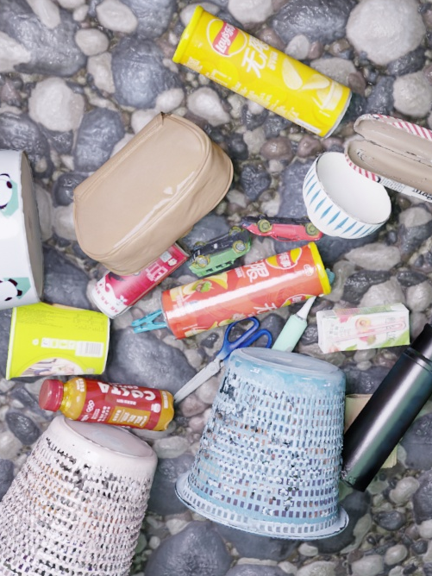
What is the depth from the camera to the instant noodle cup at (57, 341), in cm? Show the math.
Opposite edges: (8, 340), (109, 340)
Physical size across the view ≈ 13.0 cm
Size in the image = 109 − 8 = 101 px
Focal length ≈ 790 px
Distance = focal length × physical size / size in the image = 790 × 13.0 / 101 = 101.7 cm
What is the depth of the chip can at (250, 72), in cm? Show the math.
Opposite edges: (182, 32), (344, 115)
Physical size across the view ≈ 22.1 cm
Size in the image = √((344 − 182)² + (115 − 32)²) = 182 px
Distance = focal length × physical size / size in the image = 790 × 22.1 / 182 = 95.9 cm
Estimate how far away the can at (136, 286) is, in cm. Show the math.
Opposite edges: (96, 307), (178, 245)
Physical size across the view ≈ 13.4 cm
Size in the image = √((178 − 96)² + (307 − 245)²) = 103 px
Distance = focal length × physical size / size in the image = 790 × 13.4 / 103 = 102.8 cm
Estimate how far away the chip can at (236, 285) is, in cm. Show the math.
Opposite edges: (164, 317), (324, 265)
Physical size across the view ≈ 22.0 cm
Size in the image = √((324 − 164)² + (317 − 265)²) = 168 px
Distance = focal length × physical size / size in the image = 790 × 22.0 / 168 = 103.5 cm
